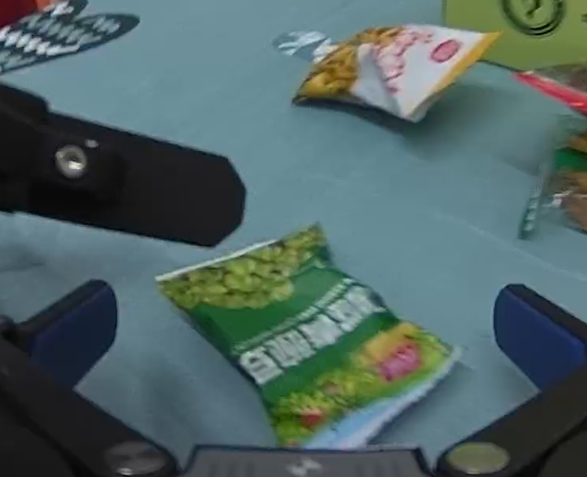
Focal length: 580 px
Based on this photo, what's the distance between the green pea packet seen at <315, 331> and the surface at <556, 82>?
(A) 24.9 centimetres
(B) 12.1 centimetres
B
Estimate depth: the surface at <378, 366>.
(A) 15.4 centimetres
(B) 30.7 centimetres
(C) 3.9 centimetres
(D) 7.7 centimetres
A
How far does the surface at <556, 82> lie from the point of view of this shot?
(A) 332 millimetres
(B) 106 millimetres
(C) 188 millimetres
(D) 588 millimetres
C
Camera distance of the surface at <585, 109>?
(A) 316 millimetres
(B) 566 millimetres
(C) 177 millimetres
C
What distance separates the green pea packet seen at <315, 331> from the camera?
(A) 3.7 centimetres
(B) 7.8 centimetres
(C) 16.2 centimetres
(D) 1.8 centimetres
C
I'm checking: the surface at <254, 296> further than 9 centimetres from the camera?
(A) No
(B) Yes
B
